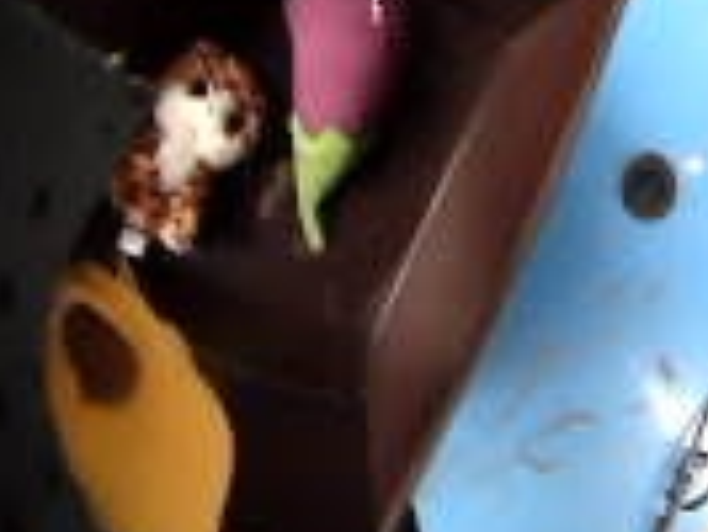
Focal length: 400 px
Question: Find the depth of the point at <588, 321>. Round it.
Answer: The depth is 36 cm.

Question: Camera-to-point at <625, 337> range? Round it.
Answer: About 36 cm from the camera.

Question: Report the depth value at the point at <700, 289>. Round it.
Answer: Maybe 35 cm.

